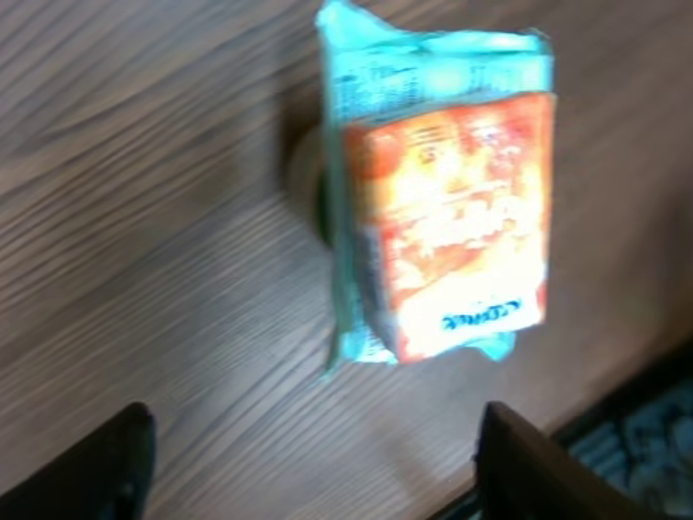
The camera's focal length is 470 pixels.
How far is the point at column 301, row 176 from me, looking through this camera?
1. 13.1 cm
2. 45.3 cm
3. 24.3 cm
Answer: 3
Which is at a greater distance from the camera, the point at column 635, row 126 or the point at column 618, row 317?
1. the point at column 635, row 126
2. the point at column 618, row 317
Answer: 2
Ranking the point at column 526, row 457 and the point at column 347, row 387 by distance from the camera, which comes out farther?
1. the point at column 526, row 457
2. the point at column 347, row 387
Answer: 2
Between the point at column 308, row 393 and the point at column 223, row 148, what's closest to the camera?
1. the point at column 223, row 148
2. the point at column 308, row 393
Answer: 1
